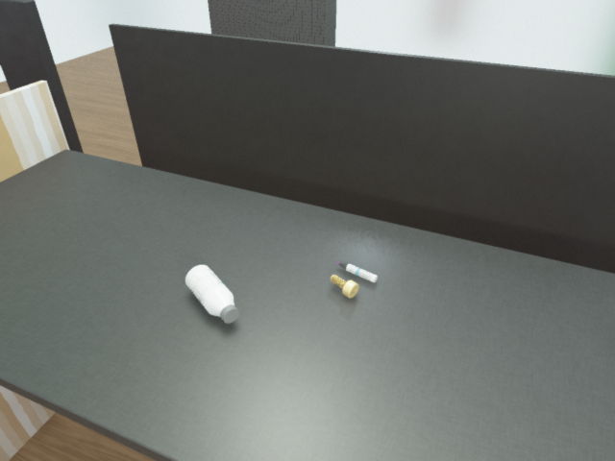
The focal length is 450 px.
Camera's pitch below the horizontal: 36°
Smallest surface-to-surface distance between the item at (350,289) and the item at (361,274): 3.6 cm
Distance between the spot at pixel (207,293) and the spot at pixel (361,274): 29.9 cm
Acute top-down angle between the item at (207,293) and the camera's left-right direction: 53°
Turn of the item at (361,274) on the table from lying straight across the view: 35°
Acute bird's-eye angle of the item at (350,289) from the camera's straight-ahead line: 45°
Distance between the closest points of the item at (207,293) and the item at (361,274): 22.8 cm
